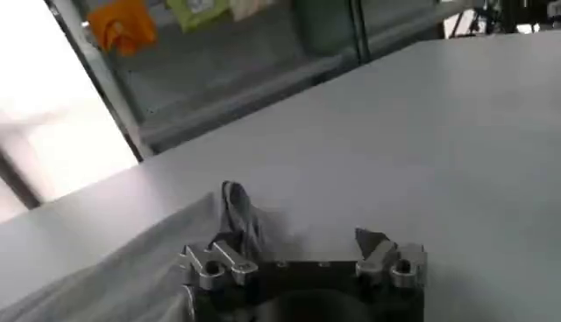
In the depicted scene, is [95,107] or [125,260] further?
[95,107]

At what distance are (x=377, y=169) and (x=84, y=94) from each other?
1.609 meters

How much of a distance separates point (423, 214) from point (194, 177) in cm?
31.7

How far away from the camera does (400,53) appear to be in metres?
0.706

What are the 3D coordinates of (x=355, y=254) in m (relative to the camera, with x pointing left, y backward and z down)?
(-0.054, -0.211, 0.066)

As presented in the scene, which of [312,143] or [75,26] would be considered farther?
[75,26]

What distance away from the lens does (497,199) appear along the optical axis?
216mm

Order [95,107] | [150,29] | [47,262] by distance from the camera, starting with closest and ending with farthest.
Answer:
[47,262], [150,29], [95,107]

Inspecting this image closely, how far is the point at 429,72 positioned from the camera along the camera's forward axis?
1.713 ft

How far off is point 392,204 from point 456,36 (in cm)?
224.0

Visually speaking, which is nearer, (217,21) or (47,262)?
(47,262)

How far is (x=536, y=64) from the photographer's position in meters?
0.411

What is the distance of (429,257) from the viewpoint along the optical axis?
19.0 centimetres

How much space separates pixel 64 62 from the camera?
1367 millimetres

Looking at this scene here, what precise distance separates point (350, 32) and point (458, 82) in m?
0.861

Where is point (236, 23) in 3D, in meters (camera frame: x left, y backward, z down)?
(0.220, -1.401, -0.689)

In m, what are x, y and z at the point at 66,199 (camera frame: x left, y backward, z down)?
(0.388, -0.517, 0.064)

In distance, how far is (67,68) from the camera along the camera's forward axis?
4.524 feet

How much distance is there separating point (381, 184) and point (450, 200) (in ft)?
0.201

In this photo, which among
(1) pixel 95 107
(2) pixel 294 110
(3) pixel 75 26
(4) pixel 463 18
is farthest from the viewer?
(4) pixel 463 18

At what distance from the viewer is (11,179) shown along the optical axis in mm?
1446

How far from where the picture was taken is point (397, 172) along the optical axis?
0.282 metres

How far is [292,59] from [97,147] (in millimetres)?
1143
